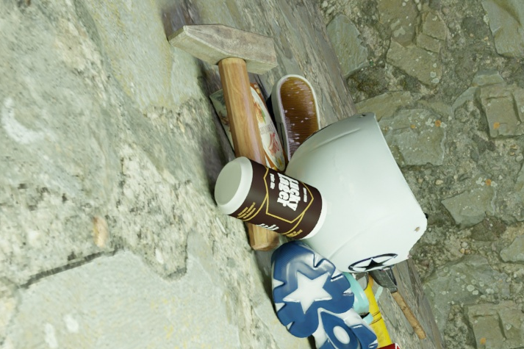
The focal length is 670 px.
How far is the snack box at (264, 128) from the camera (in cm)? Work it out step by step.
Opposite edges: (250, 83), (285, 168)
Actual size across the line of sight ≈ 13.7 cm
Size in the image = √((285 - 250)² + (168 - 83)²) = 92 px
Distance = focal length × actual size / size in the image = 670 × 13.7 / 92 = 99.8 cm
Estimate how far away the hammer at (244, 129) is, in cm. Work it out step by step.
Opposite edges: (189, 25), (276, 246)
Actual size across the line of sight ≈ 31.2 cm
Size in the image = √((276 - 189)² + (246 - 25)²) = 238 px
Distance = focal length × actual size / size in the image = 670 × 31.2 / 238 = 87.8 cm
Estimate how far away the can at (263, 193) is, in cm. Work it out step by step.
Opposite edges: (217, 178), (324, 217)
Actual size across the line of sight ≈ 14.0 cm
Size in the image = √((324 - 217)² + (217 - 178)²) = 114 px
Distance = focal length × actual size / size in the image = 670 × 14.0 / 114 = 82.3 cm
